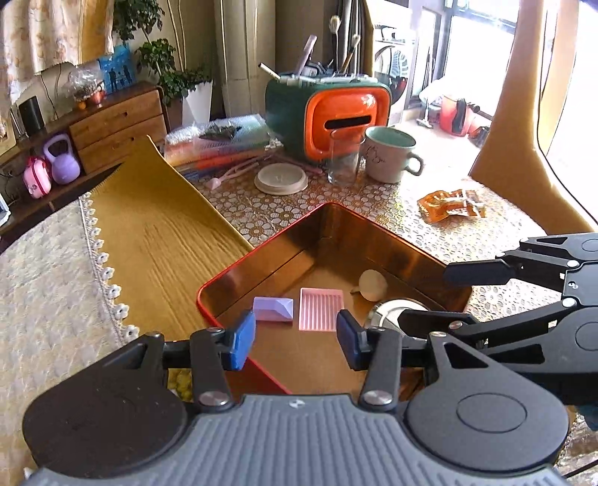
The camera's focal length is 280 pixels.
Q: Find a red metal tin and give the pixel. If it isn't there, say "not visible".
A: column 262, row 258
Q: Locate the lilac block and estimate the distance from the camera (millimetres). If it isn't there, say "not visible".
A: column 273, row 308, 250 mm
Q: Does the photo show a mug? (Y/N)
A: Y.
